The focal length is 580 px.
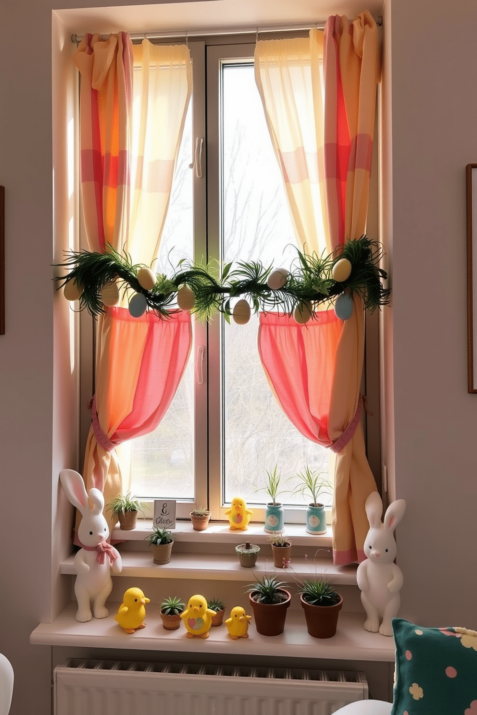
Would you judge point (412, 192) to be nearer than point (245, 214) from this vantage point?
Yes

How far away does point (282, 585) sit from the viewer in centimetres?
204

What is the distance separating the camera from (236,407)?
225 centimetres

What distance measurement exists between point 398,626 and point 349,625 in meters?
0.67

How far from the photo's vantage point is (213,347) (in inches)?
88.5

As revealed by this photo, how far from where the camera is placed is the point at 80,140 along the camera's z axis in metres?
2.19

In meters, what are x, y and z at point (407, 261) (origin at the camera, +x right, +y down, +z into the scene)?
(0.54, -0.31, 1.88)

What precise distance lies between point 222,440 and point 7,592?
0.91 metres

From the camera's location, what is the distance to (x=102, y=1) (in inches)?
79.1

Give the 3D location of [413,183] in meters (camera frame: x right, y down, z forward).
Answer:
(0.56, -0.56, 1.87)

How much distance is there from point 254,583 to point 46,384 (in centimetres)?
100

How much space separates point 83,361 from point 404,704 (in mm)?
1595

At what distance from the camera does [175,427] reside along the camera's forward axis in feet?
7.47

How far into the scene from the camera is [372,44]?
2.02m

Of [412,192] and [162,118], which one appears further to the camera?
[162,118]

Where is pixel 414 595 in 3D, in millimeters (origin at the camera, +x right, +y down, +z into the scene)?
(559, 755, 1855)

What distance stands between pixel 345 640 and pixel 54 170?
1.84 m

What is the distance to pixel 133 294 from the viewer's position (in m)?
2.17

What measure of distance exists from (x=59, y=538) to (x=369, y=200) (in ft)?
5.42

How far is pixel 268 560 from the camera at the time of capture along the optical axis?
2102 millimetres
